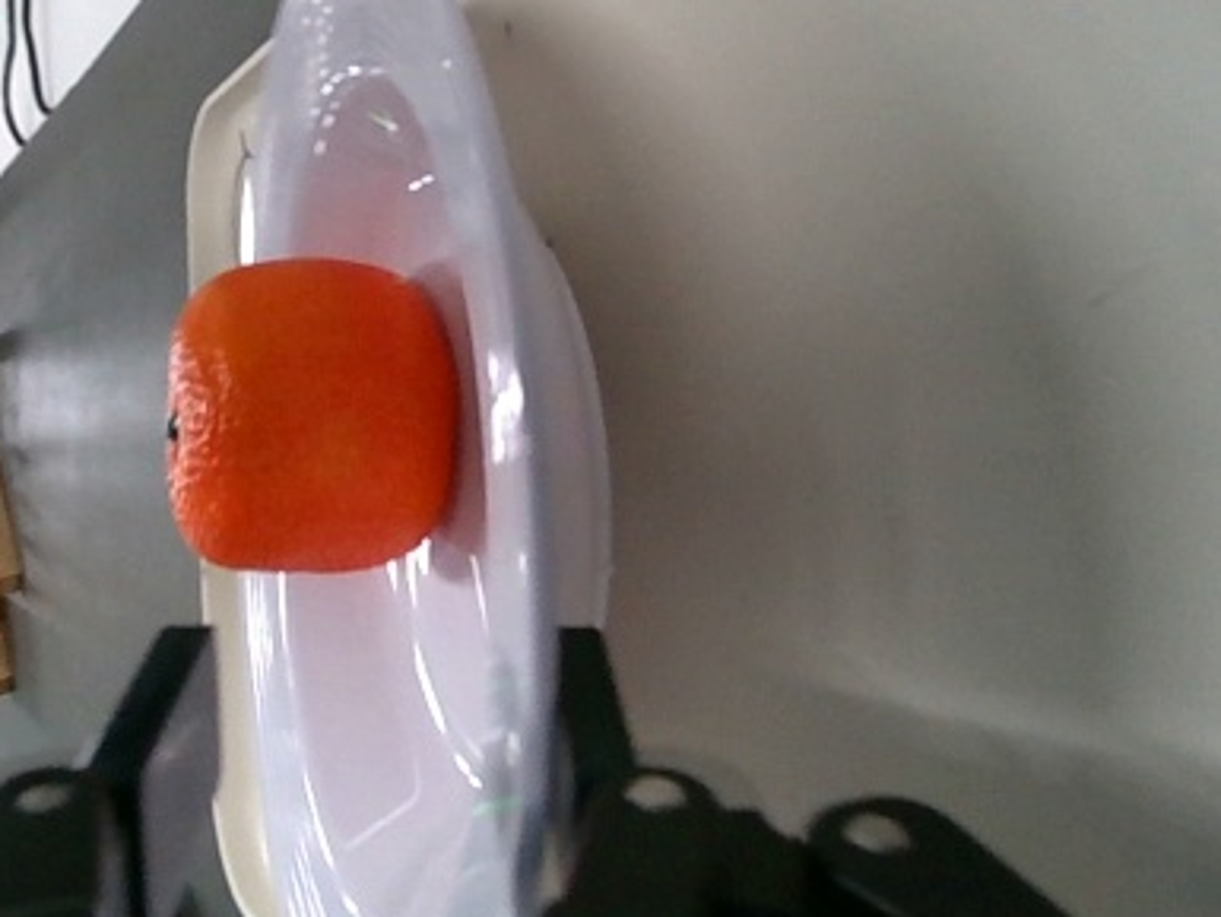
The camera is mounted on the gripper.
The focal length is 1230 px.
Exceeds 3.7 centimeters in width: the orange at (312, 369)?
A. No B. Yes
B
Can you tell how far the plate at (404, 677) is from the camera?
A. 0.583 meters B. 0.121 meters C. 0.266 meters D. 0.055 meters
C
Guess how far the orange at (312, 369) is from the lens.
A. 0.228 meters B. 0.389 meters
A
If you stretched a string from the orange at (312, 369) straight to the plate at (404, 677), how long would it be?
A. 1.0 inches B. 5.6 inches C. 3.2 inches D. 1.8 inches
C
